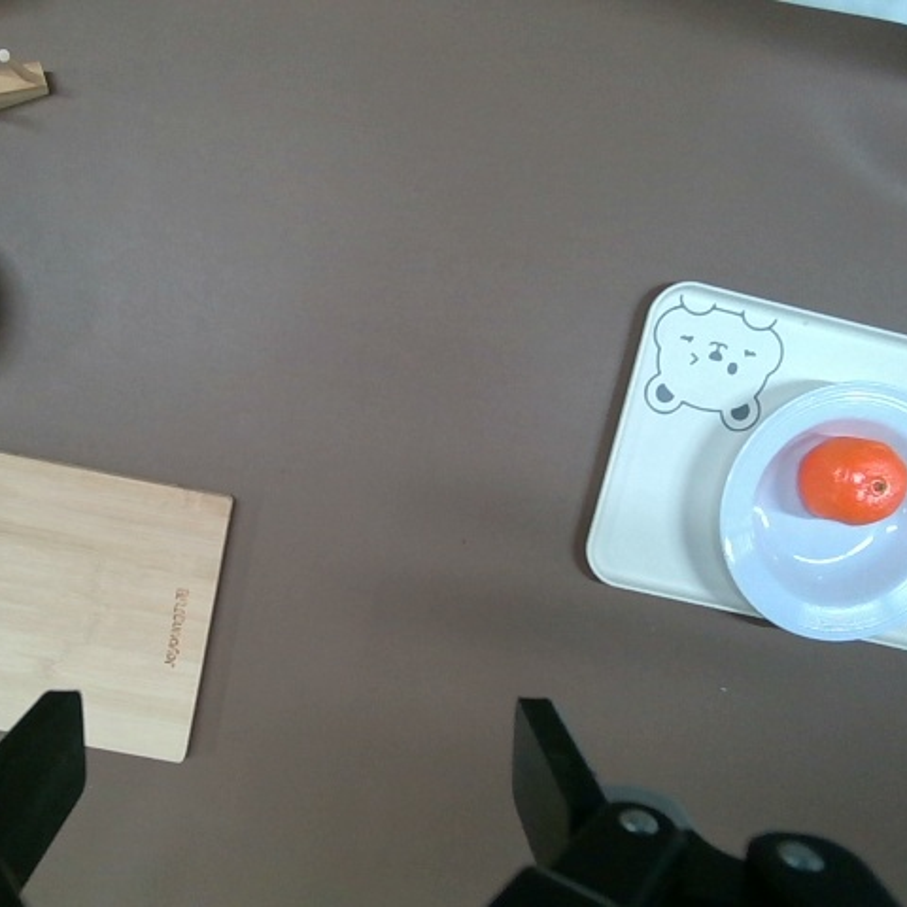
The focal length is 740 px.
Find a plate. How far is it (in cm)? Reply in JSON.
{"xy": [824, 577], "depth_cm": 64.7}
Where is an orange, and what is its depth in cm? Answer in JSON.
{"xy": [855, 480], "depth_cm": 57.9}
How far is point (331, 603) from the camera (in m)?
0.64
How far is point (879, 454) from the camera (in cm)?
58.4
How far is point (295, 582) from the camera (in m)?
0.64
